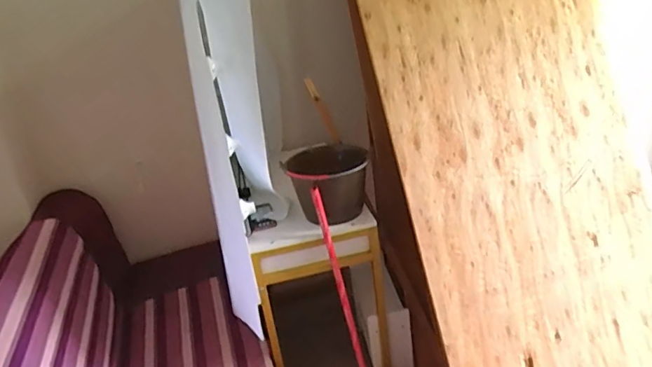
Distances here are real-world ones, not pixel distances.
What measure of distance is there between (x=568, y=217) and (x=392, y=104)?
650 millimetres

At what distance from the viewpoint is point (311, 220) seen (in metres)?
1.49

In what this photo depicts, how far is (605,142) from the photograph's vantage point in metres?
1.57

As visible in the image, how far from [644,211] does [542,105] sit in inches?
18.56

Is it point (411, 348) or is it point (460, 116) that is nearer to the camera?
point (460, 116)

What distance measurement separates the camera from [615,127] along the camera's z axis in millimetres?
1585

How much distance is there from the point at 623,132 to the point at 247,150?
1222mm

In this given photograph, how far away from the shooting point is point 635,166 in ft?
5.16

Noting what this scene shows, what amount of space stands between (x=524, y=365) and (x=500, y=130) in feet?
2.29

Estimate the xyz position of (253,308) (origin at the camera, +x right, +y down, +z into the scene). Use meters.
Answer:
(-0.218, 0.376, 1.459)

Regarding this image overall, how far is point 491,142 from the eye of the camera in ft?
4.91

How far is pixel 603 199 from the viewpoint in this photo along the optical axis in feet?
5.10

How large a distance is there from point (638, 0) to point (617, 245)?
127.4 cm

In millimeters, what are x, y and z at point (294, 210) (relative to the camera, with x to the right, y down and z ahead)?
(-100, 85, 1527)

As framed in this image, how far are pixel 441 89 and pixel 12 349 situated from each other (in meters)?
1.36

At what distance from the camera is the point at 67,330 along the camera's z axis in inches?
58.19

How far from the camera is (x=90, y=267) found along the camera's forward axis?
1678 millimetres

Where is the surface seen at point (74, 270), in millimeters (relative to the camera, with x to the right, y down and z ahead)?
(-820, 285, 1584)

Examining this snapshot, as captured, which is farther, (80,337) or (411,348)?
(411,348)

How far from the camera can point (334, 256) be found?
1.52m
